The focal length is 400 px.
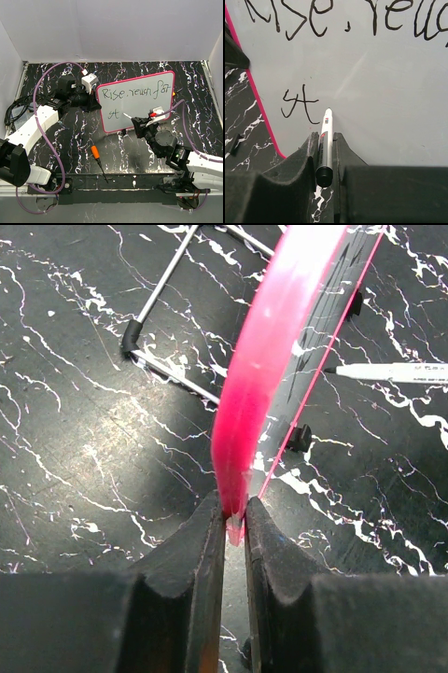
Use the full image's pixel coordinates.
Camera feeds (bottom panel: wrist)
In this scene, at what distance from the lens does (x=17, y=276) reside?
30.1 centimetres

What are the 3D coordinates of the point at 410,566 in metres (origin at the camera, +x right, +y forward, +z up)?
(0.174, 0.367, -0.109)

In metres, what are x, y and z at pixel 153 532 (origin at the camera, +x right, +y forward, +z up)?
(-0.052, 0.303, -0.062)

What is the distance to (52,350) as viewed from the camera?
0.300 meters

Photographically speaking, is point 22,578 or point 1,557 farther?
point 1,557

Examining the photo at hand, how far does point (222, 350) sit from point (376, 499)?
194mm

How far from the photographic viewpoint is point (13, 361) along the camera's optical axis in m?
0.292

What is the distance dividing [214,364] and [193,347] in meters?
0.021

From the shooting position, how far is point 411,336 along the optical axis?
15.95 inches

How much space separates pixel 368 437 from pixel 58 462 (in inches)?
10.49

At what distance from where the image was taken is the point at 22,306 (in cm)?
29.9

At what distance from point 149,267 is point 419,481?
312 millimetres

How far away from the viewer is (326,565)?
342mm

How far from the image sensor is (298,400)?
1.114ft

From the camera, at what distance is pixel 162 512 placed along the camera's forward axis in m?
0.307

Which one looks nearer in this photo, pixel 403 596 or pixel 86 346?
pixel 403 596

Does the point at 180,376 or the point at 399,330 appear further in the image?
the point at 399,330
